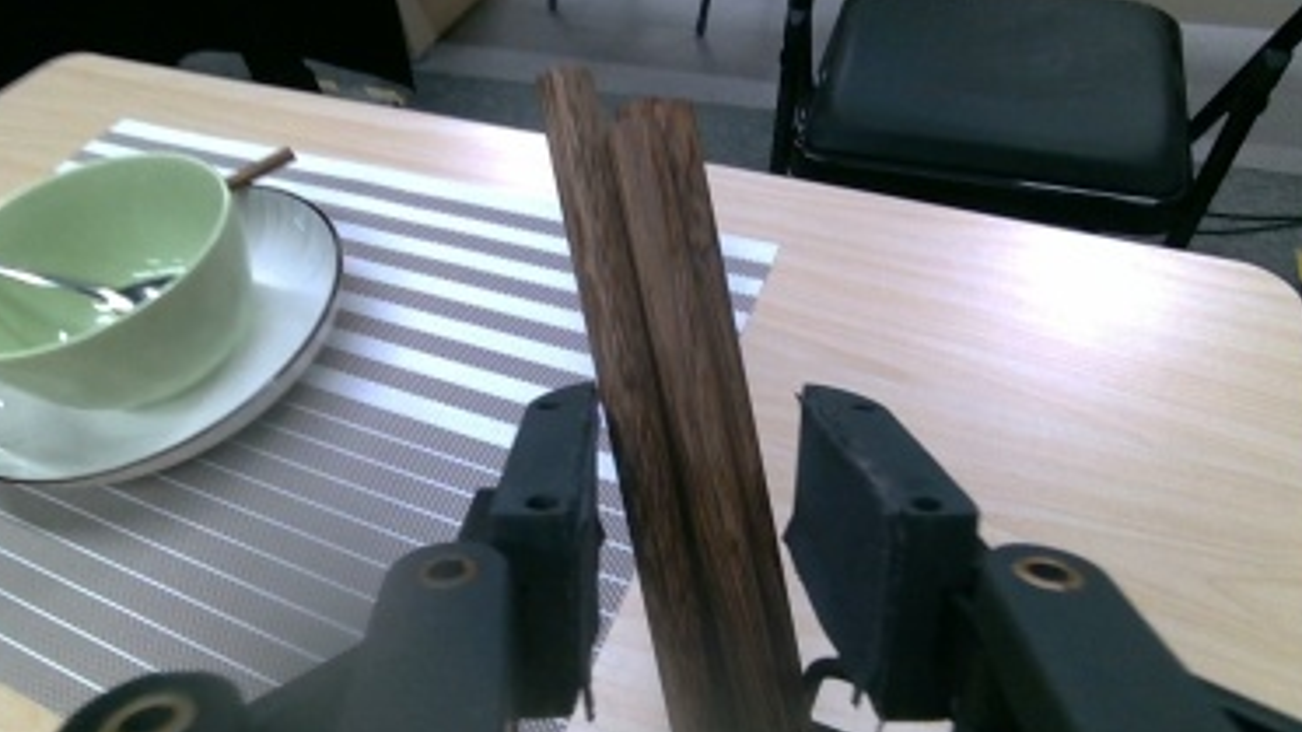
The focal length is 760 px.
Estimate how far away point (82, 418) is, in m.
0.334
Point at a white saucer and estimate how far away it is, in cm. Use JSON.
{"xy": [22, 439], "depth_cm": 32.3}
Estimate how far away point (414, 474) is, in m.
0.308
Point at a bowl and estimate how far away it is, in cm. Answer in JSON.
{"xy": [124, 218], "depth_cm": 35.3}
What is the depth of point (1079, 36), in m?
0.858
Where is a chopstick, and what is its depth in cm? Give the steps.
Position in the image: (656, 313)
Endpoints: (616, 459), (753, 431)
Size in the image = √((753 - 616)² + (459 - 431)²) = 140 px
Real size ≈ 1.8 cm
Distance = focal length · real size / size in the image = 760 · 1.8 / 140 = 9.8 cm
